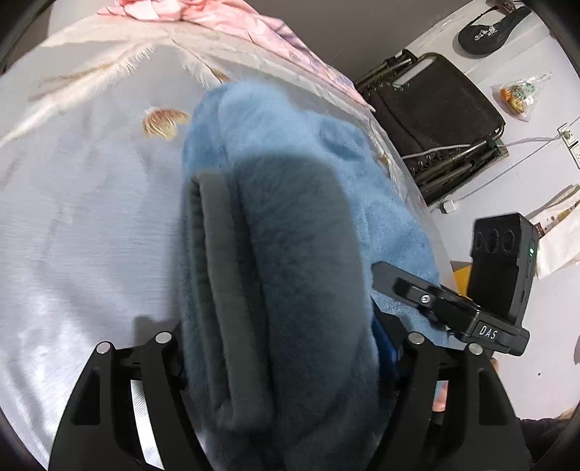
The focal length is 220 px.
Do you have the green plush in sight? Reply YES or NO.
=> NO
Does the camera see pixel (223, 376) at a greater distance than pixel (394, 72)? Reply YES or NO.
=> NO
